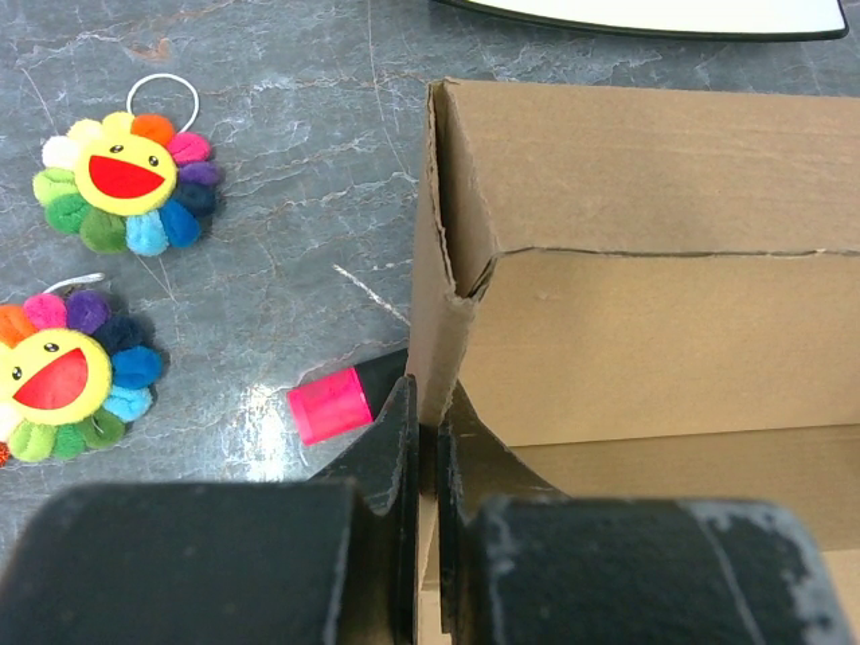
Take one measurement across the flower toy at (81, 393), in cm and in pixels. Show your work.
Actual span ≈ 6.9 cm
Edges: (81, 290), (81, 452)
Apparent span = 452 - 290 = 162 px
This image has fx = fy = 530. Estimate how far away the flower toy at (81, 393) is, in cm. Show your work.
Distance = focal length * actual span / apparent span = 530 * 6.9 / 162 = 22.6 cm
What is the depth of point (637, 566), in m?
0.03
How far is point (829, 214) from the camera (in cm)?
9.7
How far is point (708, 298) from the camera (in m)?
0.18
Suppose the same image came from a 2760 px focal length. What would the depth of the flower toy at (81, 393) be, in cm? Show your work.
Distance = focal length * actual span / apparent span = 2760 * 6.9 / 162 = 117.6 cm
